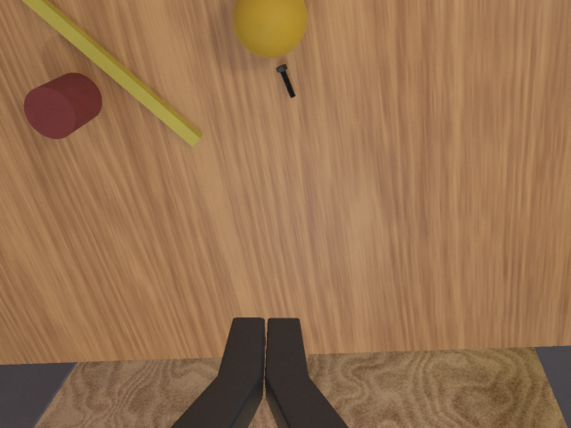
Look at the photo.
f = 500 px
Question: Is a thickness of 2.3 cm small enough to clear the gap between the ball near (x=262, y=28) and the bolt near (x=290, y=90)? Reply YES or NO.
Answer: NO

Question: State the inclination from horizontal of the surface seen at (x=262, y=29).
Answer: 8 degrees

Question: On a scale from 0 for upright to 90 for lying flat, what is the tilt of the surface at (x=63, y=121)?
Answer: 90 degrees

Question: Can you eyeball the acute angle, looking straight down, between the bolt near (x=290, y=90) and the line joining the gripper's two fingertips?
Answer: 68 degrees

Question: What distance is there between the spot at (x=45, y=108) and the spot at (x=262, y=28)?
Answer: 15.0 cm

